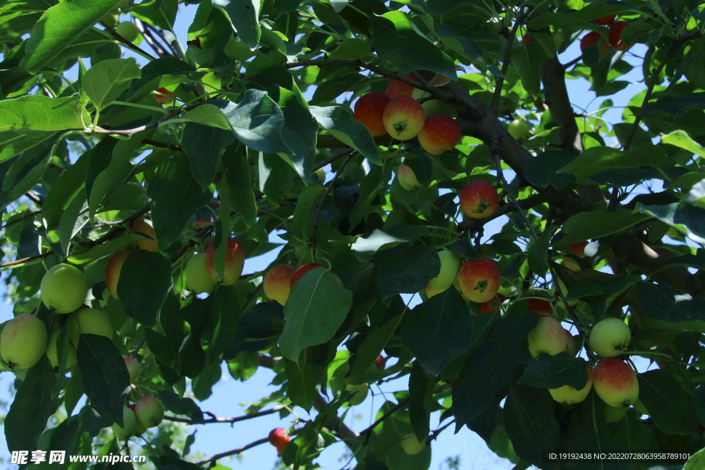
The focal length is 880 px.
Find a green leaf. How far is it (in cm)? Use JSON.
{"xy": [615, 160], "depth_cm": 64.4}
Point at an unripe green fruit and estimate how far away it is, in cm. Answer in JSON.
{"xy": [63, 289], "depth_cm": 63.2}
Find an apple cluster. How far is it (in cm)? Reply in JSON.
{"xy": [407, 117], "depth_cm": 71.0}
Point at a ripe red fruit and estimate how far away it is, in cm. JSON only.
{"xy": [229, 262], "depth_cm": 73.4}
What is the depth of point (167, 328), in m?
0.709
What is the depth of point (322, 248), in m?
0.736
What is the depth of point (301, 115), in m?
0.585
